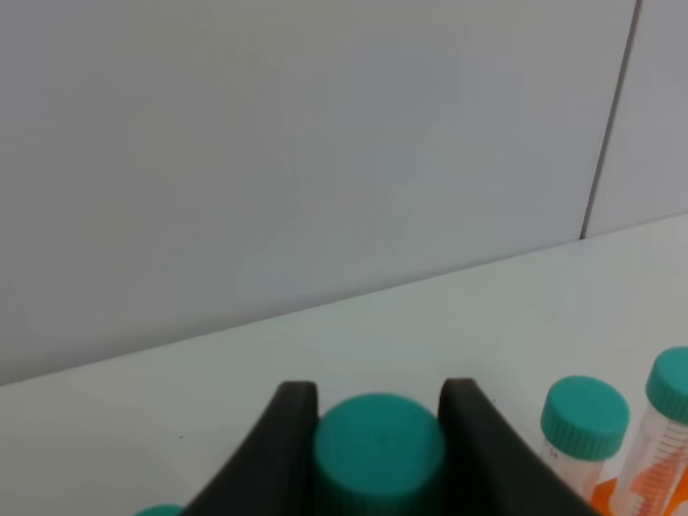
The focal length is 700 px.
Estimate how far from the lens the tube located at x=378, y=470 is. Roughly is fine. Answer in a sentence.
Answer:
The tube located at x=378, y=470 appears at a camera distance of 10 cm.
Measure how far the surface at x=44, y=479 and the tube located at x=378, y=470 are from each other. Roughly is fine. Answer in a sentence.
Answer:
The distance separating the surface at x=44, y=479 and the tube located at x=378, y=470 is roughly 25 cm.
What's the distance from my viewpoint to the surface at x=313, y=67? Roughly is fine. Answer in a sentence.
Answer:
The depth of the surface at x=313, y=67 is 33 cm.
